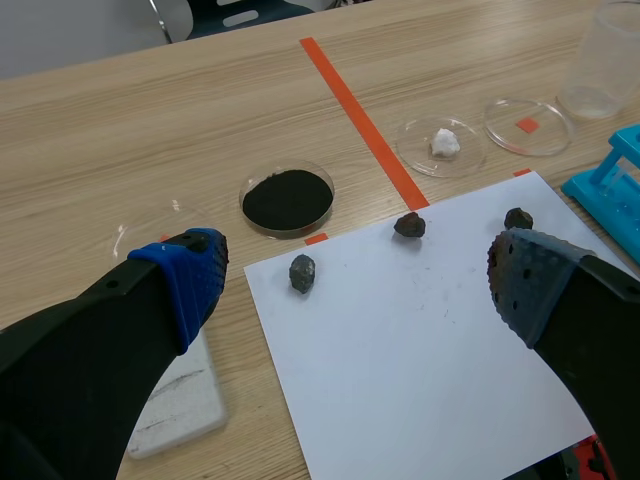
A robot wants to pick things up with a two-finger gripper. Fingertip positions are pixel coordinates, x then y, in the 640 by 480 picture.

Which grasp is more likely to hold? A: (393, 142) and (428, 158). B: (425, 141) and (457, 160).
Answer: B

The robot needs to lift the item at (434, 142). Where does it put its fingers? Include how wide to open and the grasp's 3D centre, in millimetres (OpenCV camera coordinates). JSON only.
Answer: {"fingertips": [[421, 142], [469, 152]], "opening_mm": 50, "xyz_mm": [126, -104, 407]}

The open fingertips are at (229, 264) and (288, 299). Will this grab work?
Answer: No

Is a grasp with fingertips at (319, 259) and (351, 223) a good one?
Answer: No

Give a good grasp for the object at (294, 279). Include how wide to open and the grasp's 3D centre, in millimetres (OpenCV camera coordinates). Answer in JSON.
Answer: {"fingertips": [[280, 268], [325, 287]], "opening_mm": 41, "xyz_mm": [-17, 25, 321]}

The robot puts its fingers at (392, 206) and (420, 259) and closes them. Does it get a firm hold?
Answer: Yes

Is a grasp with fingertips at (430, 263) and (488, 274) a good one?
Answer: No

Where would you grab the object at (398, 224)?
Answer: [[383, 223], [436, 235]]

